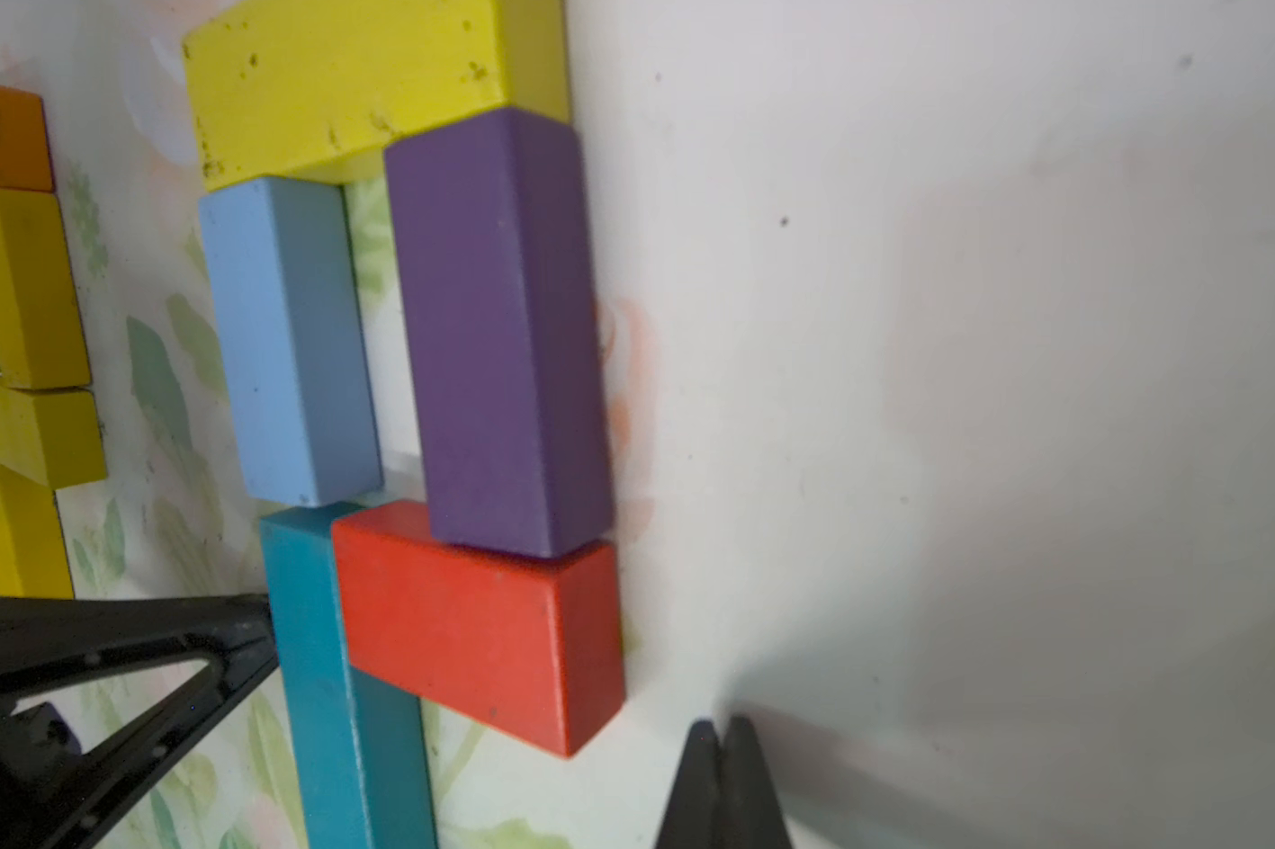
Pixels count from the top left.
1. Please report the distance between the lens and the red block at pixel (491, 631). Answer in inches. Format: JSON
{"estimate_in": 4.0}
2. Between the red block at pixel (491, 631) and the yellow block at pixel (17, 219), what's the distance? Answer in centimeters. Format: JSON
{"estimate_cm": 22.7}
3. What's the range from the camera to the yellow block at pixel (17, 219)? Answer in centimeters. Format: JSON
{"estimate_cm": 19.4}
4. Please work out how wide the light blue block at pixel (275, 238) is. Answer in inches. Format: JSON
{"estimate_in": 1.2}
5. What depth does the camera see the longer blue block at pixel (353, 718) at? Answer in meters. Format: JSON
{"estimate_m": 0.131}
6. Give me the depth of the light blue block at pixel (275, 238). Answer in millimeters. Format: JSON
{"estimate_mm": 118}
